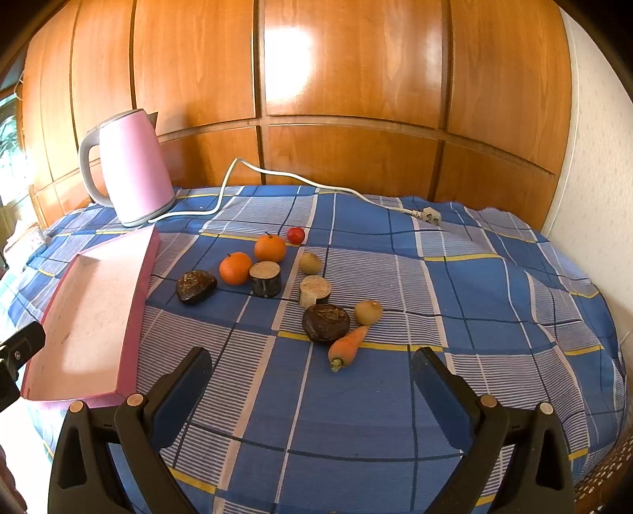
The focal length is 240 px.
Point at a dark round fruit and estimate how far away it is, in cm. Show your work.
Pixel: (326, 322)
Edge pixels: (302, 324), (349, 324)
Apparent span = 349 - 302 = 47 px
Physical span: about 4.2 cm
Distance = focal length * physical span / apparent span = 240 * 4.2 / 47 = 21.4 cm
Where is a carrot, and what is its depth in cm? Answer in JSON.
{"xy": [341, 354], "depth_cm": 18.8}
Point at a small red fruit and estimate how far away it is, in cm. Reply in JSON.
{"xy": [295, 234], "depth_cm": 33.0}
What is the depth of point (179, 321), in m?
0.227
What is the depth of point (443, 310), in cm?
24.3
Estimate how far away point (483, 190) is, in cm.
43.2
